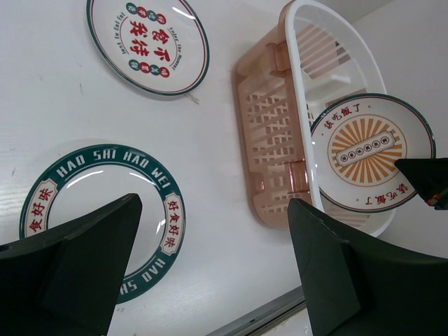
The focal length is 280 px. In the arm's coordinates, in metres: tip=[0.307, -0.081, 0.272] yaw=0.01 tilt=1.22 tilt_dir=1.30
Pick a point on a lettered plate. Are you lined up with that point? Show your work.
Lettered plate: at (95, 174)
Going straight down, the gripper lands at: (95, 221)
Error right in the image ~ -0.007 m
Error up in the image ~ 0.058 m
Image right, in the arm's axes = (cos(yaw), sin(yaw)) = (cos(0.01), sin(0.01)) = (1.000, 0.010)
Image up, in the arm's axes = (-sin(yaw), cos(yaw)) = (-0.010, 1.000)
Move = error right * image right + error up * image up = -0.007 * (1.000, 0.010) + 0.058 * (-0.010, 1.000) = (-0.008, 0.058) m
Goal = tip + move = (0.307, -0.081) + (-0.008, 0.058) = (0.299, -0.023) m
Length of the move = sqrt((-0.008)**2 + 0.058**2) = 0.059 m
Lined up (within 0.02 m)? 0.059 >= 0.02, so no
